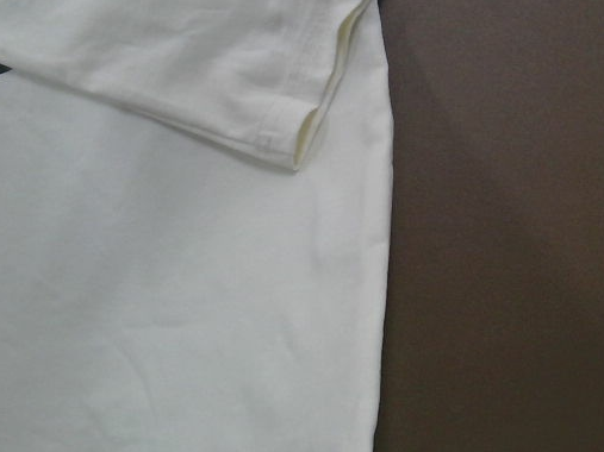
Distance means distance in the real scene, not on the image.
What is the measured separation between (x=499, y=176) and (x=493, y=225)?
0.020m

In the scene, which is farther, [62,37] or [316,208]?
[62,37]

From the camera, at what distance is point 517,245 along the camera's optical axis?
0.729 feet

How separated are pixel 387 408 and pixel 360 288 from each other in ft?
0.178

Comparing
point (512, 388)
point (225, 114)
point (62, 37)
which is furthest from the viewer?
point (62, 37)

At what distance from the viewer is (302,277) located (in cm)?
23.6

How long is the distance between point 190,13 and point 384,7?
8.7cm

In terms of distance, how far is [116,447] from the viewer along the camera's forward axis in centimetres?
23.8

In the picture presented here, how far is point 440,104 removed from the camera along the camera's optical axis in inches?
8.99

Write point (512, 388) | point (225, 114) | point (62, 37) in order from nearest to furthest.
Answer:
point (512, 388)
point (225, 114)
point (62, 37)

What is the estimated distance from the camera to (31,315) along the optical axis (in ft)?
0.878

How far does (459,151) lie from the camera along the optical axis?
0.227 m

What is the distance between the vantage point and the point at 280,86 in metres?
0.239

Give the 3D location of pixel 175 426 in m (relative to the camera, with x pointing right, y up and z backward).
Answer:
(-0.053, -0.084, -0.232)

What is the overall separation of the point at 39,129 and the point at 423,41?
0.608ft

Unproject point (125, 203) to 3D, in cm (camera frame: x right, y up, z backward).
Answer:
(-8.2, 1.0, -25.9)

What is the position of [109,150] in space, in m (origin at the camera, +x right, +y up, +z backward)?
(-0.091, 0.036, -0.261)

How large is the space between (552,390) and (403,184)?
0.337 ft

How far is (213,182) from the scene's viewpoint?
0.820ft

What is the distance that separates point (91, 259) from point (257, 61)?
12.1 centimetres

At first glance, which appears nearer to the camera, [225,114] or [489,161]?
[489,161]

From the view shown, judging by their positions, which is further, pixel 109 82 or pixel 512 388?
pixel 109 82

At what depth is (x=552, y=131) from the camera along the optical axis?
0.218m
